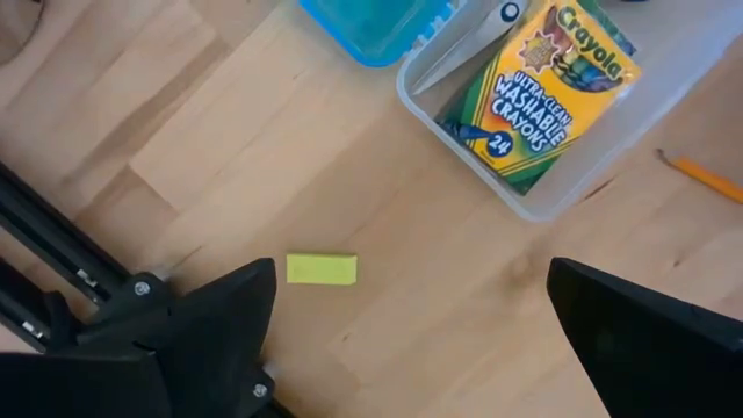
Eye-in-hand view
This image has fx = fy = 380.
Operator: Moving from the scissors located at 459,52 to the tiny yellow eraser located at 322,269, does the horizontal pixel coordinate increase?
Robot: no
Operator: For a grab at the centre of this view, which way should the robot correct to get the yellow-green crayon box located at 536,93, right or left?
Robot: right
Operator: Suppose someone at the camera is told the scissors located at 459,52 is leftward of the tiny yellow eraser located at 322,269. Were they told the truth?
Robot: no
